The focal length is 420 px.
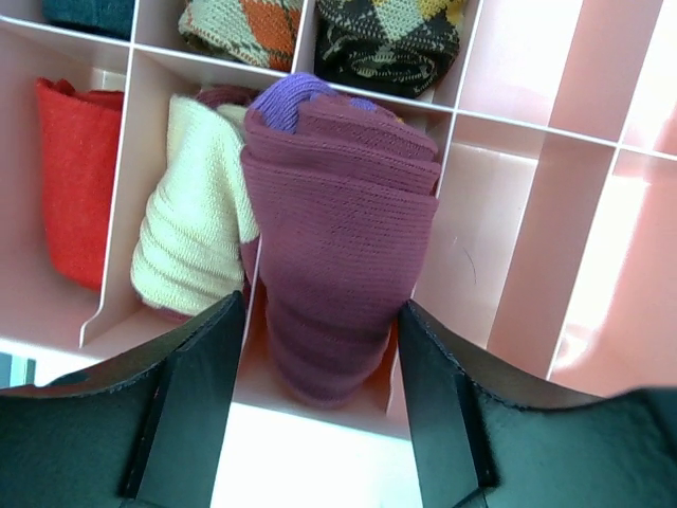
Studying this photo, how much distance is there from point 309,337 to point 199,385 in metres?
0.044

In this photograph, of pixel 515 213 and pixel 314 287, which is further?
pixel 515 213

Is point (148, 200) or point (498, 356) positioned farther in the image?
point (498, 356)

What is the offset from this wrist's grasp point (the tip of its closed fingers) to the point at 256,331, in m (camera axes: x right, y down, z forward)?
(-0.028, 0.014, 0.023)

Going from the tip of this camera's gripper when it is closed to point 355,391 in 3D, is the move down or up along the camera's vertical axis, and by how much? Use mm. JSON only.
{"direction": "down", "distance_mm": 32}

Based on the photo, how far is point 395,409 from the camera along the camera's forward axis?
0.509ft

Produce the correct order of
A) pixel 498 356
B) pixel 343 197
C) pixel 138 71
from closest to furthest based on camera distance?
pixel 343 197, pixel 138 71, pixel 498 356

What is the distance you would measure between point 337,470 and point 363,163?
0.203 m

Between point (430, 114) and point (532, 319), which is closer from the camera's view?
point (430, 114)

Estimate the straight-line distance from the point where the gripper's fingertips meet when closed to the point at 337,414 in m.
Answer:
0.041

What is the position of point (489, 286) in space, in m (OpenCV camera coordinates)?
(0.081, 0.016, 0.221)

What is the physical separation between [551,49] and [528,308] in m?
0.127

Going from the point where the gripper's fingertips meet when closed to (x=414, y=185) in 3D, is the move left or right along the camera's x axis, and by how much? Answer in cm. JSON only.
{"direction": "right", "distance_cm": 2.8}

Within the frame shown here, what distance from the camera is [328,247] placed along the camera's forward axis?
0.405 feet

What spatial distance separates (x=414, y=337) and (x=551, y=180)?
12.0 cm

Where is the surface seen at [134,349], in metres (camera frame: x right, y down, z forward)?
(-0.046, 0.021, 0.093)

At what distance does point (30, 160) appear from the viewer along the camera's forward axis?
0.177 m

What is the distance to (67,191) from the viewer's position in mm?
170

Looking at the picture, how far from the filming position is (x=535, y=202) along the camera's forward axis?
204mm

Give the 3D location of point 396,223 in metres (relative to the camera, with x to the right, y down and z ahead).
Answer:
(0.017, -0.010, 0.122)

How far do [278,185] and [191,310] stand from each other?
0.077 metres

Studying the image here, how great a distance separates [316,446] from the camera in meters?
0.246

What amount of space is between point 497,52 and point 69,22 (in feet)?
0.622

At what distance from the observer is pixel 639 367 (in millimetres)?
189

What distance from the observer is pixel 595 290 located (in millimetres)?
217

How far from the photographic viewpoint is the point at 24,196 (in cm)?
17.8

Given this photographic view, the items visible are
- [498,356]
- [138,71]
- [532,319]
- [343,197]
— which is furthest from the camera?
[498,356]
